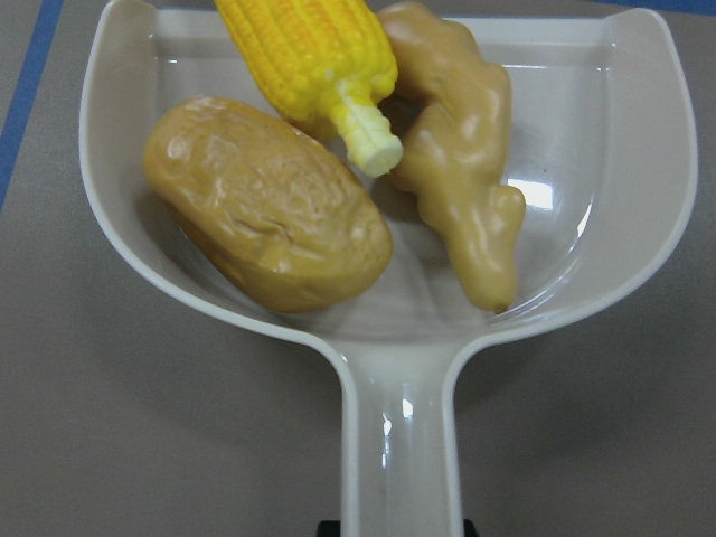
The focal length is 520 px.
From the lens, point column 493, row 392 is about 20.9cm away.
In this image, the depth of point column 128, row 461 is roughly 20.0cm.
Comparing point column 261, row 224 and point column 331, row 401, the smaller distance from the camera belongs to point column 261, row 224.
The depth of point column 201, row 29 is 23.0cm.
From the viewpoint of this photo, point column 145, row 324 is 21.3cm away.
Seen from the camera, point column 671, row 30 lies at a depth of 24.9cm.
